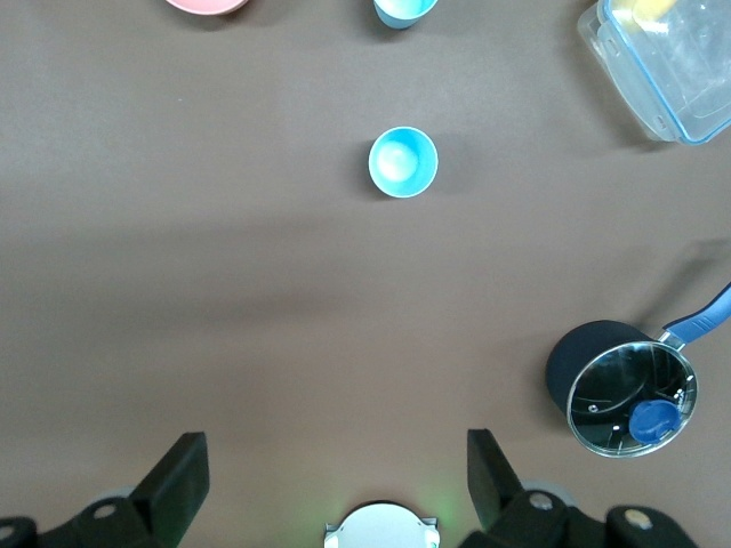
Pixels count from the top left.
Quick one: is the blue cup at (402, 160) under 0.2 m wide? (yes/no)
Yes

